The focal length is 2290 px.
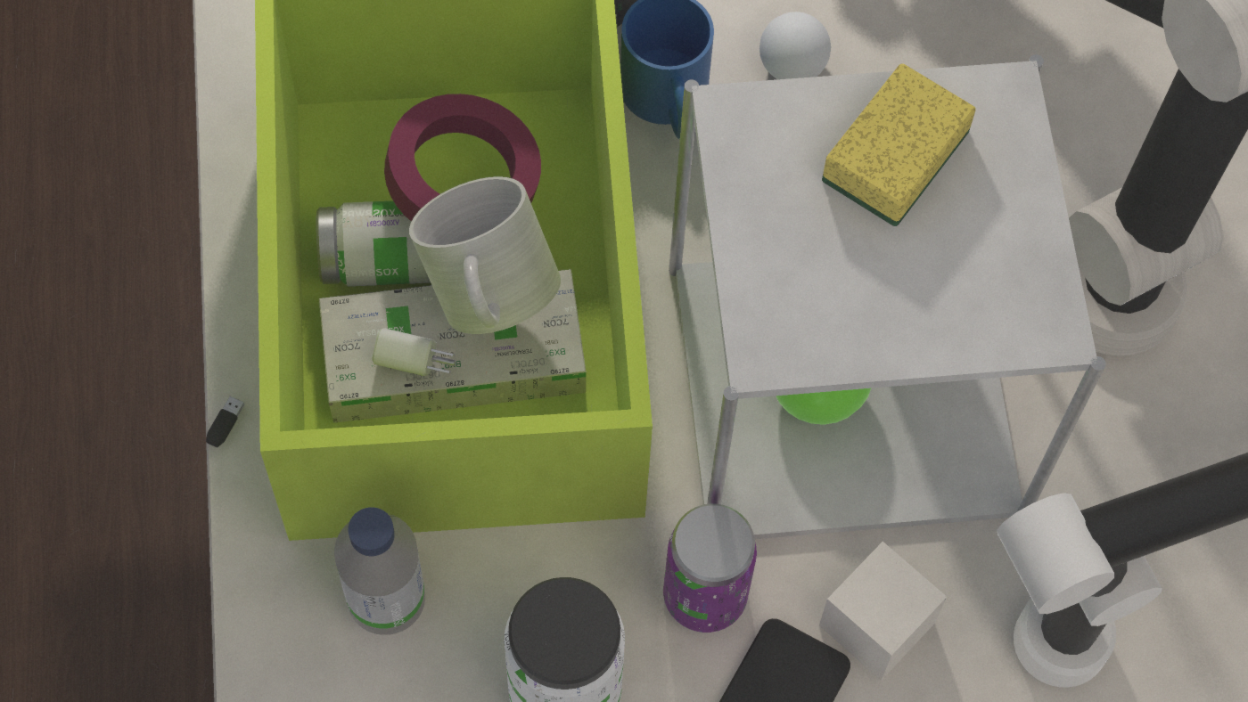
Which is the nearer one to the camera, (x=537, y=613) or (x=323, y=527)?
(x=537, y=613)

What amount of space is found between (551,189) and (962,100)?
413 millimetres

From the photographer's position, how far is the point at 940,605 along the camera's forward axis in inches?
62.98

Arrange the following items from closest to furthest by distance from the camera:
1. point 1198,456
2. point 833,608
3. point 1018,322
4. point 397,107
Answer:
1. point 1018,322
2. point 833,608
3. point 1198,456
4. point 397,107

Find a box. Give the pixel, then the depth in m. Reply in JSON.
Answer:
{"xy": [480, 359], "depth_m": 1.686}

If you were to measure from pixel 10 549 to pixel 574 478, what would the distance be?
0.95 meters

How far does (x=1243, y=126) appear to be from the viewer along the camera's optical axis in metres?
1.47

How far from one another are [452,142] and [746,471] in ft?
1.18

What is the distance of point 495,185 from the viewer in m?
1.65

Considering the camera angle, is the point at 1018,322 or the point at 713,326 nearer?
the point at 1018,322

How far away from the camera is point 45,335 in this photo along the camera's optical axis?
2.44m

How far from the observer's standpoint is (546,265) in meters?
1.62

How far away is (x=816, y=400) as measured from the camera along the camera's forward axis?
165.1 cm

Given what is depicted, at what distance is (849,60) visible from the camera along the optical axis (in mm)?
1851

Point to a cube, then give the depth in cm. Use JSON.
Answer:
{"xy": [882, 610], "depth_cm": 159.2}

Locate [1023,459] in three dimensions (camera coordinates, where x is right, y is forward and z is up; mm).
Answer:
(298, 1706, -81)

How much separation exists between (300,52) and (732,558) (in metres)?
0.53

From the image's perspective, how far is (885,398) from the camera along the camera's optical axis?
1714mm

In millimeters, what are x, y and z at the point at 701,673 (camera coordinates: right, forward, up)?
(55, 1631, -230)
